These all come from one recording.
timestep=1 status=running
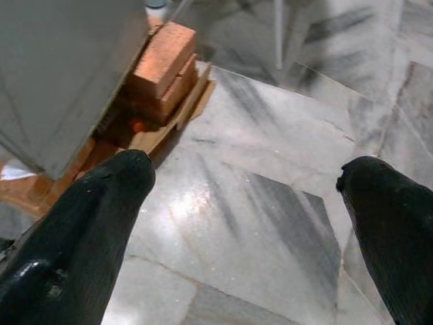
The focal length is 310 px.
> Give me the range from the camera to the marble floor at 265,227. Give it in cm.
80.7 centimeters
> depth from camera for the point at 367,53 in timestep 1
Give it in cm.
109.1 centimeters
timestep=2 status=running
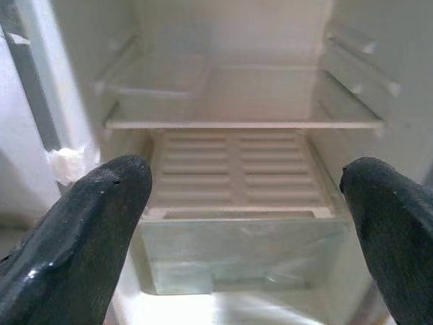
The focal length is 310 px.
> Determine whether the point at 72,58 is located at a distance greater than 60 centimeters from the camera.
No
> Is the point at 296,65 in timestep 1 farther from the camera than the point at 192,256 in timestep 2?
Yes
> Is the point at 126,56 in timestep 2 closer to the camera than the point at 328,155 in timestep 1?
Yes
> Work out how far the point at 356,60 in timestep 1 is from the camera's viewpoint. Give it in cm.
107.4 centimeters
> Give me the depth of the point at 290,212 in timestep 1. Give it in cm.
82.6 centimeters
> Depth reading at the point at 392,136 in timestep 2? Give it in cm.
42.2 centimeters
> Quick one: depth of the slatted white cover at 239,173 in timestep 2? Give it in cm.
58.9 centimeters
